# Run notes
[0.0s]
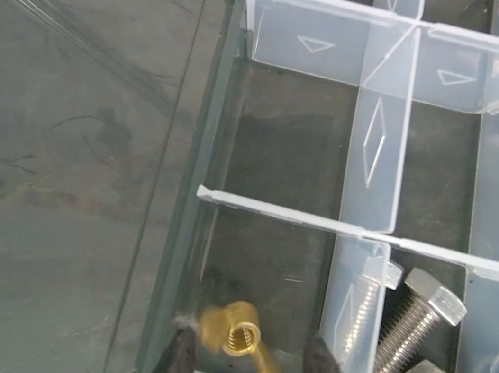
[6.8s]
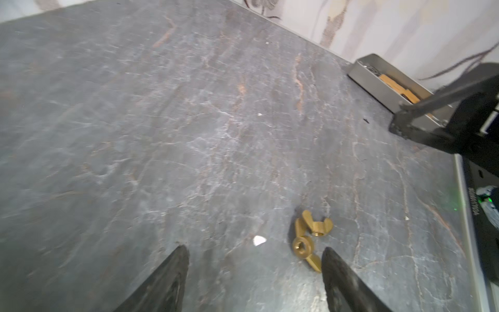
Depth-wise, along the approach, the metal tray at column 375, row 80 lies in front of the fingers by 28cm.
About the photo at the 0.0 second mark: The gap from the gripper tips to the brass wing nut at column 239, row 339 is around 5cm.
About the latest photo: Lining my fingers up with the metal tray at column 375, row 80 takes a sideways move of 23cm right.
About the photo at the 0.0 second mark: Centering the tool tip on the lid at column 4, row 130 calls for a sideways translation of 12cm left.
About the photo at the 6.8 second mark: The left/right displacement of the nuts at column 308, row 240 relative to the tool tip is 5cm right.
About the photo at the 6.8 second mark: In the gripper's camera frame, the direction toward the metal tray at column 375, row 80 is up.
